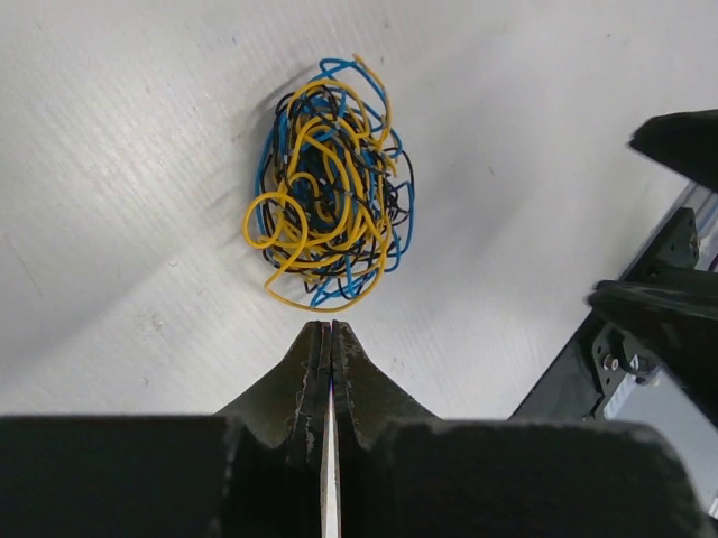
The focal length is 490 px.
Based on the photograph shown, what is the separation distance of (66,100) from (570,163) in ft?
1.038

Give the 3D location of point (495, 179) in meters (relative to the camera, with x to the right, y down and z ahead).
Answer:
(0.084, -0.056, 0.305)

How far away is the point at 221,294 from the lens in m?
0.208

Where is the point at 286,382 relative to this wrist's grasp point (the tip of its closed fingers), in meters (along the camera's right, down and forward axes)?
(-0.003, 0.002, -0.058)

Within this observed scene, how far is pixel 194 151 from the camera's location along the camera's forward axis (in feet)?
0.632

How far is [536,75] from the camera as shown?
315 millimetres

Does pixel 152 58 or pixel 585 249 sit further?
pixel 585 249

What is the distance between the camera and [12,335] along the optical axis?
0.163 metres

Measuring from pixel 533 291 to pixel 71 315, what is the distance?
0.290 meters

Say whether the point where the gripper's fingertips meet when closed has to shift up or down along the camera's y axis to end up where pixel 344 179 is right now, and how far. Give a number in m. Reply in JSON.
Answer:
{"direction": "up", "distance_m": 0.056}

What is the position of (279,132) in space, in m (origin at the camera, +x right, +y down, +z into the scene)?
(-0.034, -0.057, 0.200)

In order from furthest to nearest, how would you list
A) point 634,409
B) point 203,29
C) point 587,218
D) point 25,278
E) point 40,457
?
point 634,409, point 587,218, point 203,29, point 25,278, point 40,457

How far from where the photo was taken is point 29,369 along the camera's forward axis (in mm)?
168

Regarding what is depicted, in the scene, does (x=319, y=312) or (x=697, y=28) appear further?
(x=697, y=28)

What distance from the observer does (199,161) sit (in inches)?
7.64

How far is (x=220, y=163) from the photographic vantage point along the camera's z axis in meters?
0.200

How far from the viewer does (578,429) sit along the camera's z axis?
0.031m

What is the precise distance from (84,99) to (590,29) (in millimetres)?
332

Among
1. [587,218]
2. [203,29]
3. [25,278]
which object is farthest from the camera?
[587,218]

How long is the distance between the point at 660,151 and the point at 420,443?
23.0 centimetres

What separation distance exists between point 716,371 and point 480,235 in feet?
0.534

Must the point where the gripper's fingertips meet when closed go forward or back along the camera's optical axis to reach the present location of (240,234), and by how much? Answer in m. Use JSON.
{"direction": "forward", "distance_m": 0.061}

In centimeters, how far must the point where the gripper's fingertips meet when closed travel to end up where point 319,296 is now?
8.3

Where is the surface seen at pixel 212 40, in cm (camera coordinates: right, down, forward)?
(-6.0, -9.2, 19.0)

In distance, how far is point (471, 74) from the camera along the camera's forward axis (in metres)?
0.279

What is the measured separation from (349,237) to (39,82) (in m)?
0.125
